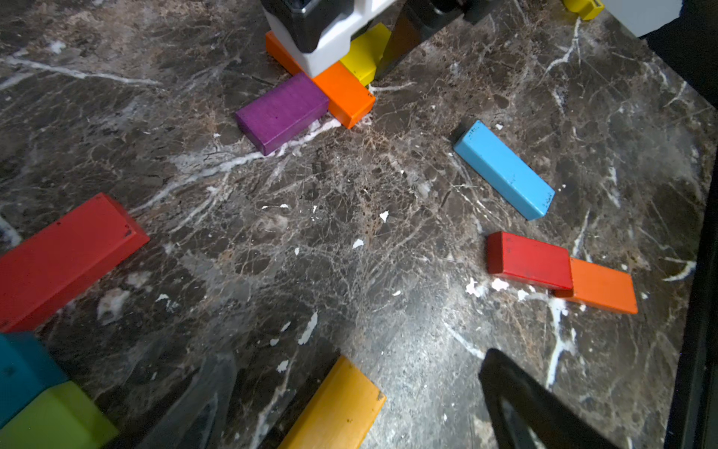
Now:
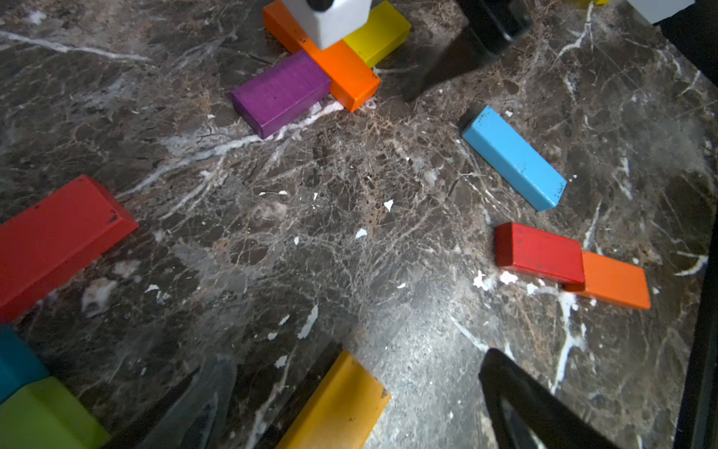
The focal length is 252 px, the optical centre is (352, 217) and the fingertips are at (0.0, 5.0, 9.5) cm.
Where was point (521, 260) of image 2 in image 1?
[510, 267]
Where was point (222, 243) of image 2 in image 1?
[227, 254]
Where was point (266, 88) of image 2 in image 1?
[268, 108]
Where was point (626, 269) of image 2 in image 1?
[612, 275]
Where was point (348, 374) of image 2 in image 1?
[345, 377]
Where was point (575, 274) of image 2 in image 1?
[563, 280]
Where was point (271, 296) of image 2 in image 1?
[273, 304]
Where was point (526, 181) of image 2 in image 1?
[515, 191]
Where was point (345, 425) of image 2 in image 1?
[343, 426]
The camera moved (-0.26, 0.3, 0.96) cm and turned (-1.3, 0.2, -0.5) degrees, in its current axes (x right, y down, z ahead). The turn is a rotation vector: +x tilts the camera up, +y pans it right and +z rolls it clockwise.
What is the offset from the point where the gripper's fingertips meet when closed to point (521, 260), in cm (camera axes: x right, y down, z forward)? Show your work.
Match in image 1: (510, 267)
Lens distortion: small
Corrected for the turn = (510, 267) rotated by (1.3, -0.2, 0.5) degrees = (508, 262)
Shift in x = 508 - 521 = -13 px
Pixels from centre = 508 - 352 = 156 px
Depth = (focal length * move right - pixels from centre * move ahead) / shift = (252 * (-0.26) - 156 * 0.96) / (-13) = (-65.52 - 149.76) / (-13) = -215.28 / (-13) = 16.6 cm
Right of the camera ~ 11.1 cm
Down from the camera ~ 2.6 cm
Offset = (right, down, depth) - fingertips = (11.1, 2.6, 16.6) - (0.0, 5.0, 9.5) = (11.1, -2.4, 7.1) cm
Between the fingers? no
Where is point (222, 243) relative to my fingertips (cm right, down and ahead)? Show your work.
Match in image 1: (227, 254)
Lens distortion: small
Corrected for the turn = (227, 254) rotated by (1.3, -0.2, 0.5) degrees = (226, 247)
Shift in x = 226 - 222 = 4 px, too small to triangulate
Estimated depth ~ 14.1 cm
Right of the camera ~ -7.3 cm
Down from the camera ~ 1.3 cm
Offset = (right, down, depth) - fingertips = (-7.3, 1.3, 14.1) - (0.0, 5.0, 9.5) = (-7.3, -3.7, 4.6) cm
Between the fingers? no
